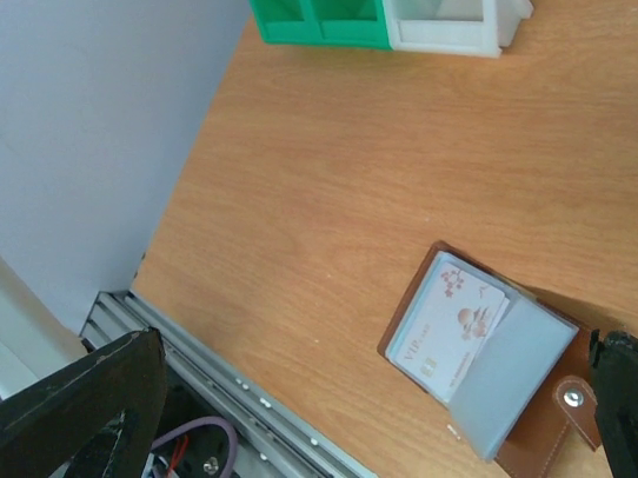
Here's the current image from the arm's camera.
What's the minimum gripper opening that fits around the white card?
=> 0.055 m
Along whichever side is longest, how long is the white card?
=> 0.086 m
